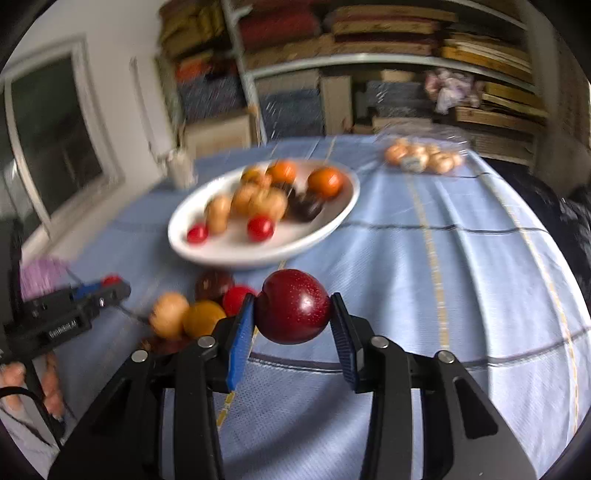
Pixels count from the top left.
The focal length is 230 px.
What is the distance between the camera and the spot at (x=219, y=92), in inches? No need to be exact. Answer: 49 in
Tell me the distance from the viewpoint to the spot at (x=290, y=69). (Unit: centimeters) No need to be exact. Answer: 102 cm
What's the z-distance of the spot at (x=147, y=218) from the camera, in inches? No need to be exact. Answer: 16 in
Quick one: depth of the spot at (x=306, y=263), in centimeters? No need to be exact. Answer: 23 cm
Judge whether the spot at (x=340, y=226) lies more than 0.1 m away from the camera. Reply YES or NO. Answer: YES
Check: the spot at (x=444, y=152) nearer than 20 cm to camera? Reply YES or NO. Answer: NO
